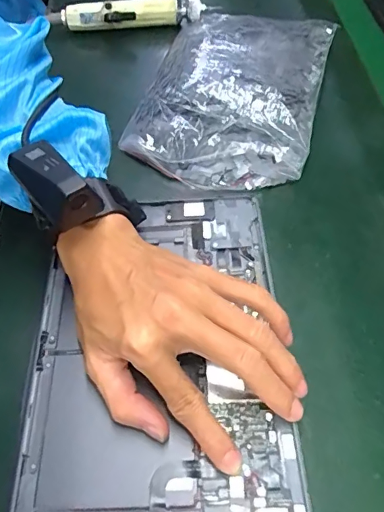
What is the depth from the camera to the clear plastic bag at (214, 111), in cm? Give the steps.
Edge pixels: (118, 141), (311, 140)
Actual size across the line of sight ~ 21.0 cm
Size in the image = sqrt((311 - 118)**2 + (141 - 140)**2) = 193 px
Focal length ~ 450 px
Depth = focal length * actual size / size in the image = 450 * 21.0 / 193 = 49.0 cm
